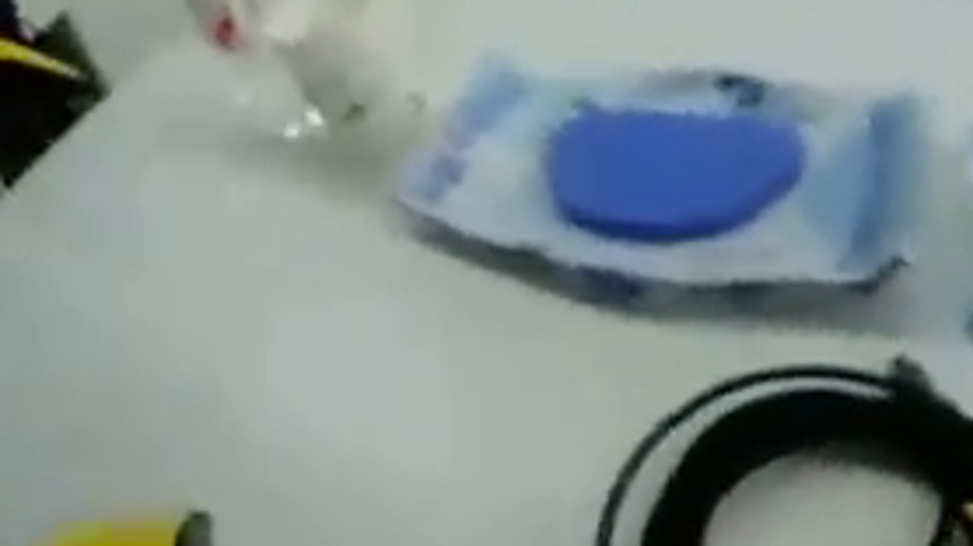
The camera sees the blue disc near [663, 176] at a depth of 29.1 cm.
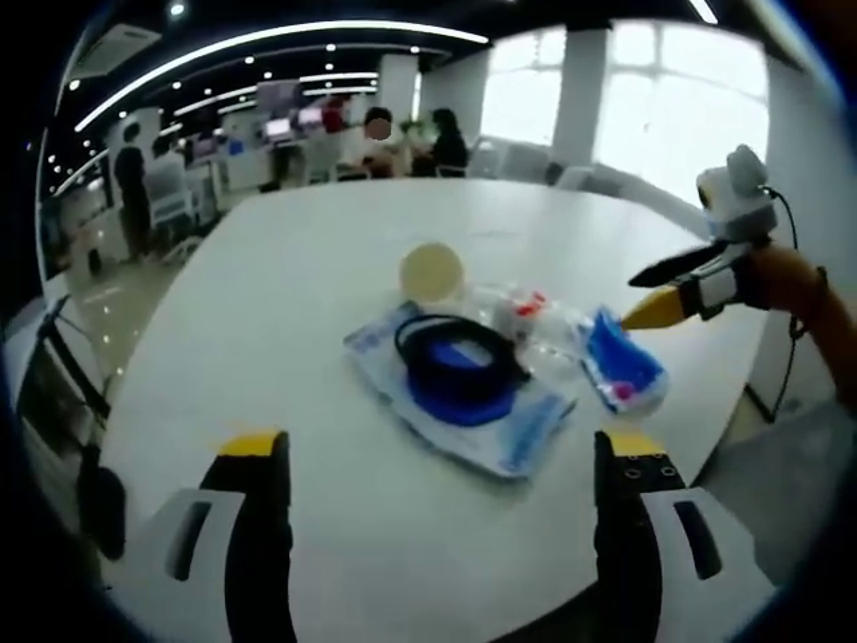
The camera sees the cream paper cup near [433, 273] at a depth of 31.3 cm.
